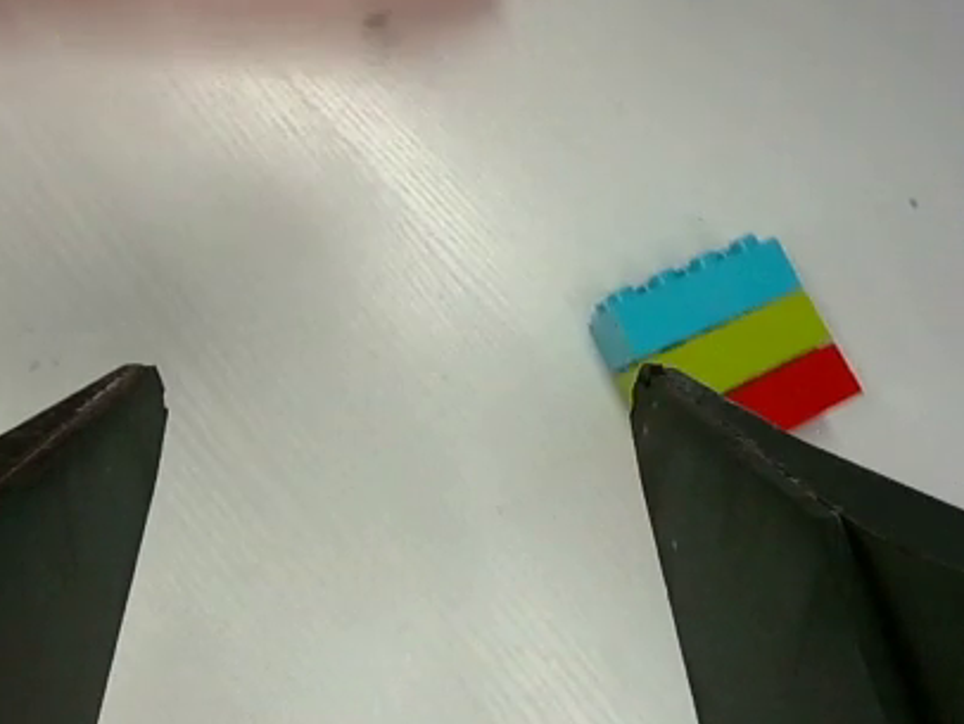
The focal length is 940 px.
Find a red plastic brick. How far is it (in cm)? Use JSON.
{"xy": [798, 390], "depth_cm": 30.0}
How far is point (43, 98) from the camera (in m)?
0.35
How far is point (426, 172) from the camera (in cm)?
34.7
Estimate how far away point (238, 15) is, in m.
0.36
